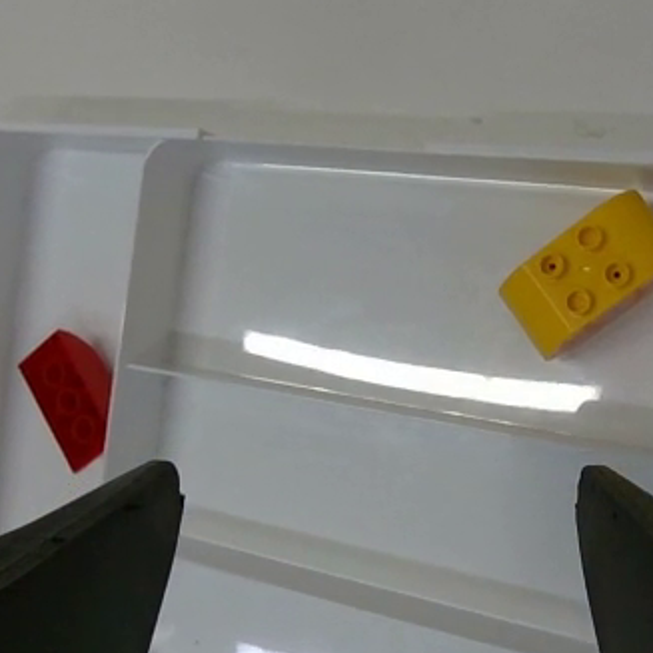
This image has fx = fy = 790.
Compared with the spot now at the image centre, does the yellow brick near <598, 268> slip out of the picture later or earlier when the camera turns left? Answer in JSON.
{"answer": "earlier"}

In a mirror-image copy of this picture, where would the yellow brick near <598, 268> be relative to the red lego near <64, 372>: left or right? Answer in JSON.
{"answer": "left"}

If you index the photo as a matrix with rows counted from the top, does the red lego near <64, 372> sit in a later row than the yellow brick near <598, 268>? Answer in JSON.
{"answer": "yes"}

